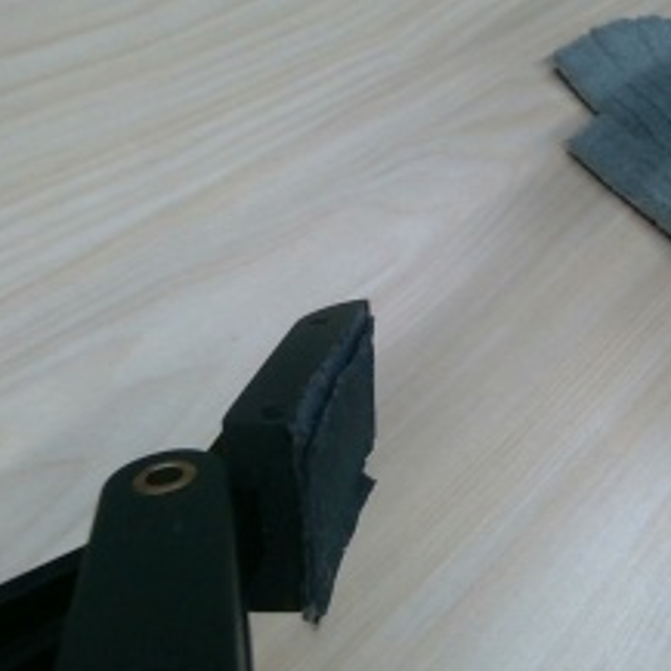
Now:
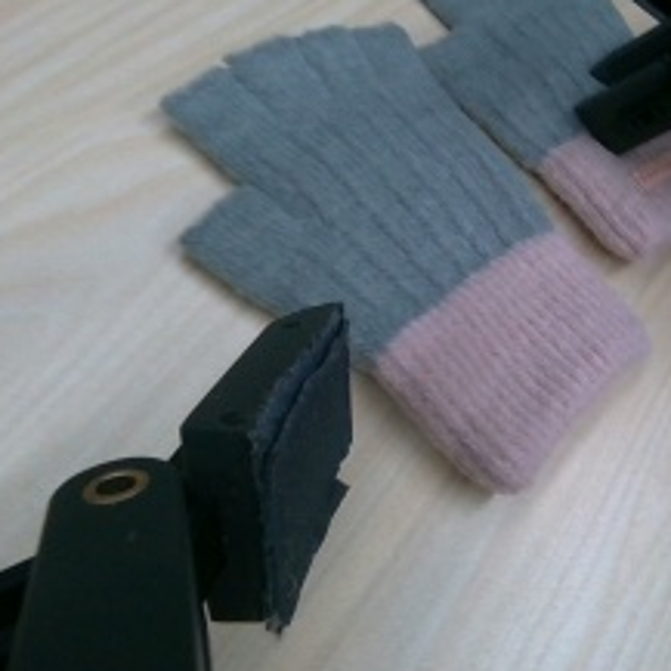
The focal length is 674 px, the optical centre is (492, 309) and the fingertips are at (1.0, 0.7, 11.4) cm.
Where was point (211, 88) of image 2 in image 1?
[583, 48]
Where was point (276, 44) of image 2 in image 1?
[621, 24]
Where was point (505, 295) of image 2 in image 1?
out of view
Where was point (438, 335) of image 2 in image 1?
out of view
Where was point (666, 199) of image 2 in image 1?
out of view
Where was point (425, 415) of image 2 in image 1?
out of view
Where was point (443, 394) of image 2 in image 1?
out of view
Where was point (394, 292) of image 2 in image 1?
out of view
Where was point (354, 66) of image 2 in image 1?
[667, 45]
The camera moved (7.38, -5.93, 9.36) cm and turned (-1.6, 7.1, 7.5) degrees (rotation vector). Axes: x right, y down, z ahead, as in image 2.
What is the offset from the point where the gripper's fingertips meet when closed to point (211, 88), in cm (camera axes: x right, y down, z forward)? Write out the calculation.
Match in image 1: (583, 48)
Lens distortion: small
With the camera's turn undone = (583, 48) rotated by (1.6, -7.1, -7.5) degrees = (464, 23)
Disparity in x = 464 − 211 = 253 px
Pixels from centre = 464 − 492 = -28 px
Depth = (focal length × move right − pixels from centre × move ahead) / disparity = (674 × 7.38 − (-28) × 9.36) / 253 = (4974.12 − (-262.08)) / 253 = 5236.2 / 253 = 20.7 cm
Right of the camera = (x − centre x) × depth / focal length = (211 − 492) × 20.7 / 674 = -8.6 cm
Down from the camera = (y − centre y) × depth / focal length = (88 − 309) × 20.7 / 674 = -6.8 cm
From the fingertips = (right, down, depth) − fingertips = (-8.6, -6.8, 20.7) − (1.0, 0.7, 11.4) = (-9.6, -7.5, 9.3) cm
Would the fingertips close on that exact spot? no
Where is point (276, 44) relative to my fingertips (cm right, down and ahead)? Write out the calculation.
Match in image 1: (621, 24)
Lens distortion: small
With the camera's turn undone = (621, 24) rotated by (1.6, -7.1, -7.5) degrees = (498, -4)
Disparity in x = 498 − 276 = 222 px
Pixels from centre = 498 − 492 = 6 px
Depth = (focal length × move right − pixels from centre × move ahead) / disparity = (674 × 7.38 − 6 × 9.36) / 222 = (4974.12 − 56.16) / 222 = 4917.96 / 222 = 22.2 cm
Right of the camera = (x − centre x) × depth / focal length = (276 − 492) × 22.2 / 674 = -7.1 cm
Down from the camera = (y − centre y) × depth / focal length = (44 − 309) × 22.2 / 674 = -8.7 cm
From the fingertips = (right, down, depth) − fingertips = (-7.1, -8.7, 22.2) − (1.0, 0.7, 11.4) = (-8.1, -9.4, 10.8) cm
Would the fingertips close on that exact spot? no
